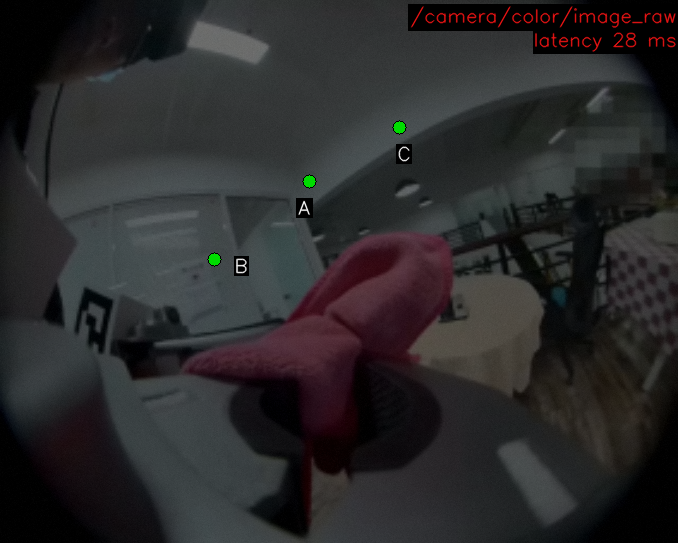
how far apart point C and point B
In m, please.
2.43 meters

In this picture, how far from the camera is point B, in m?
1.36 meters

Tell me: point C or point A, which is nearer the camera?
point C

